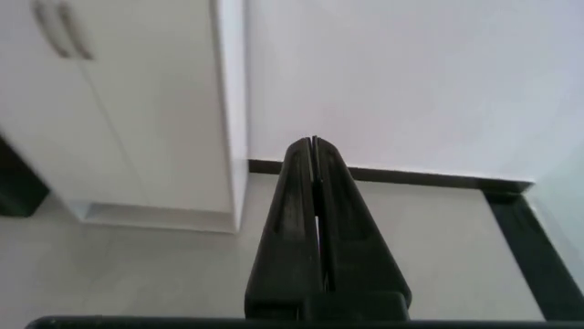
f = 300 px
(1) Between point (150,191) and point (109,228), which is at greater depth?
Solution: point (109,228)
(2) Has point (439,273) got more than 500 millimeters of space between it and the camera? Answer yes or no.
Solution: yes
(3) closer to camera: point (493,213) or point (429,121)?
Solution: point (429,121)
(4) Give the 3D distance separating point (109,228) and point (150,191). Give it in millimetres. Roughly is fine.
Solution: 318
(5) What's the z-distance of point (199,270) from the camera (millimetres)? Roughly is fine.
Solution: 1011
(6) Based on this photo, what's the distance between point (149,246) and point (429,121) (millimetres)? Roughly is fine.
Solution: 1059
